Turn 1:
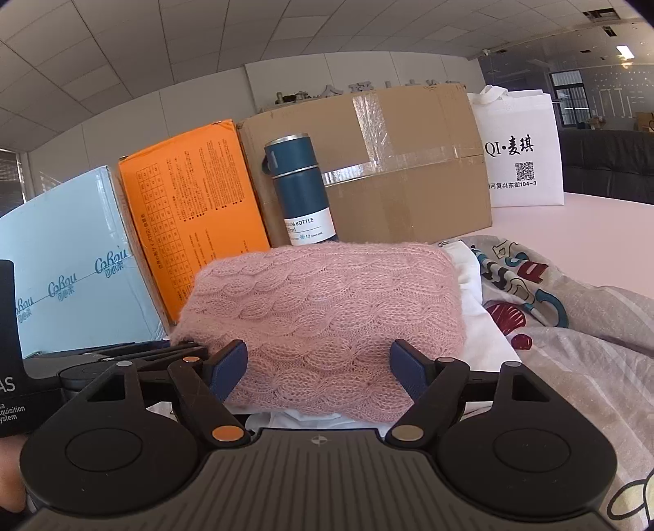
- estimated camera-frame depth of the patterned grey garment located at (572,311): 6.5 inches
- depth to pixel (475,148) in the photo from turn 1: 18.8 inches
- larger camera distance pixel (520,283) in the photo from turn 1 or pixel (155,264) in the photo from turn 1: pixel (155,264) in the photo from turn 1
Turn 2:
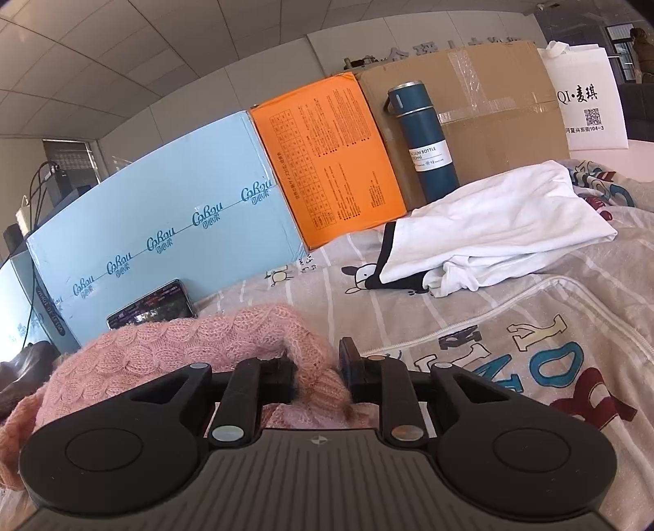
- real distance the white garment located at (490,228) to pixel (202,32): 135.0 inches
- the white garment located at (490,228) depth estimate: 11.6 inches
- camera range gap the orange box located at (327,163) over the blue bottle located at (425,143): 3.7 inches
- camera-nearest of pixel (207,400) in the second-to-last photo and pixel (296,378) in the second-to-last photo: pixel (207,400) in the second-to-last photo
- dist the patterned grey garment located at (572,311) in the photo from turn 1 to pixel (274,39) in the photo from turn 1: 157.3 inches
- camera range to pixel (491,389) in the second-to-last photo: 3.1 inches
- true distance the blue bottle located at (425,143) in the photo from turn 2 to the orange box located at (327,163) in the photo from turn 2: 7.0 inches
